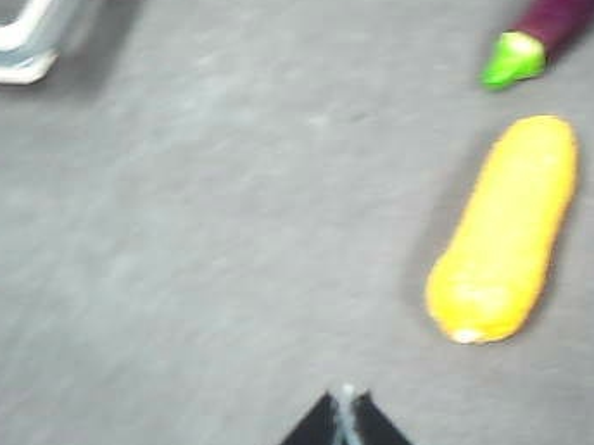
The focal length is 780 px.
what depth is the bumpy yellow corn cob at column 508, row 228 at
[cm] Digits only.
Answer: 34.5
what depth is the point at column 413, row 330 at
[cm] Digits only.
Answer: 37.3
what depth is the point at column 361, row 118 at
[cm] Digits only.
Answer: 45.6
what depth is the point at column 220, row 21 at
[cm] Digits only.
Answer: 52.8
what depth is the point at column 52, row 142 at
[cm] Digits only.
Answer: 49.9
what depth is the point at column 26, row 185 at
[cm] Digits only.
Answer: 48.3
